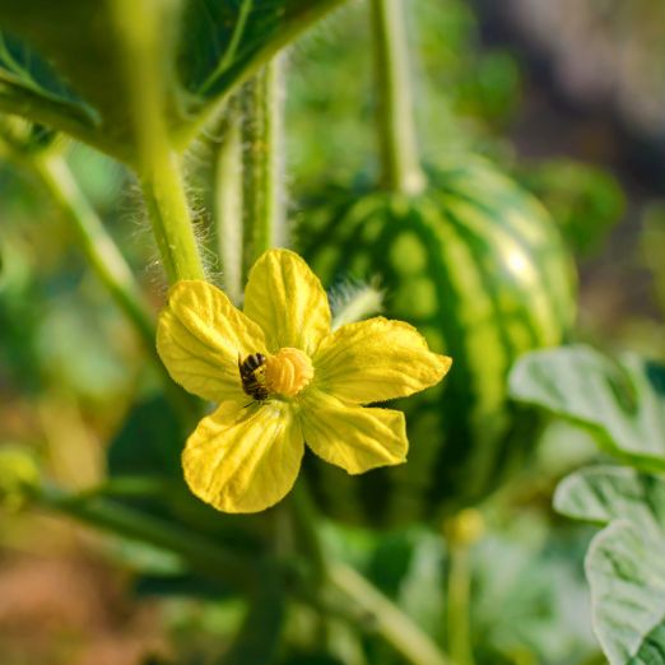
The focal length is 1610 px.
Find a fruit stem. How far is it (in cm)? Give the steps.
Position in the image: (264, 162)
Edges: (246, 277), (274, 57)
Apparent size = sqrt((274 - 246)^2 + (277 - 57)^2) = 222 px
Real size ≈ 3.2 cm
Distance from the camera = focal length * real size / apparent size = 1610 * 3.2 / 222 = 23.2 cm
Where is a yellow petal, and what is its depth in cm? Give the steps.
Position in the image: (376, 362)
Edges: (314, 364), (450, 359)
Apparent size = sqrt((450 - 314)^2 + (364 - 359)^2) = 136 px
Real size ≈ 1.7 cm
Distance from the camera = focal length * real size / apparent size = 1610 * 1.7 / 136 = 20.1 cm
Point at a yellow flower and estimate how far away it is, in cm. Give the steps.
Position in the image: (287, 382)
Edges: (167, 370), (442, 377)
Apparent size = sqrt((442 - 167)^2 + (377 - 370)^2) = 275 px
Real size ≈ 3.5 cm
Distance from the camera = focal length * real size / apparent size = 1610 * 3.5 / 275 = 20.5 cm
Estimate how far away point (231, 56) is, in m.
0.207
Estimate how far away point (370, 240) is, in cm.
28.5
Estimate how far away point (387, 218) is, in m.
0.289
